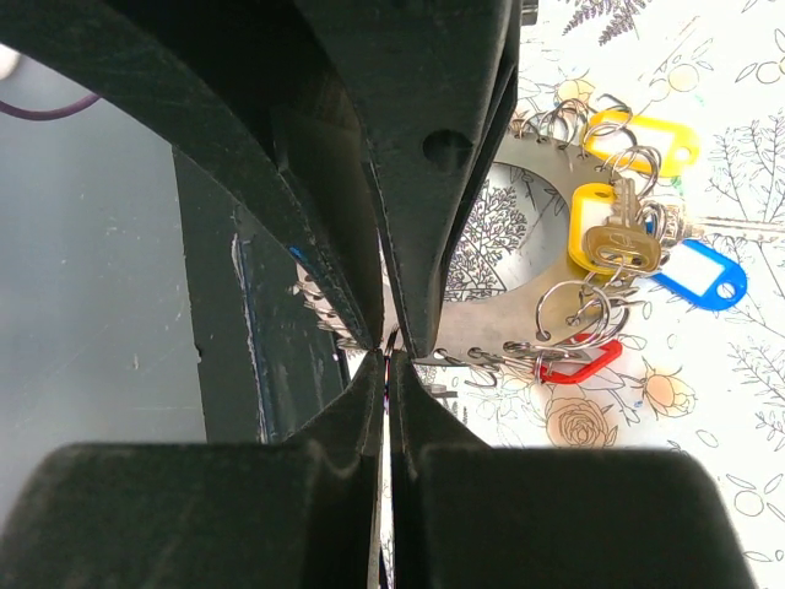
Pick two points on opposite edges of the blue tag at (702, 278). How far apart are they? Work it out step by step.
True span ≈ 2.2 cm
Edge pixels: (689, 301), (718, 253)
Span in the image = sqrt((718 - 689)^2 + (301 - 253)^2) = 56 px
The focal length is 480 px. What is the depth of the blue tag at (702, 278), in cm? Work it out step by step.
Depth = focal length * true span / span in the image = 480 * 2.2 / 56 = 18.9 cm
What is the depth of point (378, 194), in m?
0.088
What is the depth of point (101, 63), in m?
0.063
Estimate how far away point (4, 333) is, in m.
0.499
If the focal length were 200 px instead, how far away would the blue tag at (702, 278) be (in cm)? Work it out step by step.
Depth = focal length * true span / span in the image = 200 * 2.2 / 56 = 7.9 cm
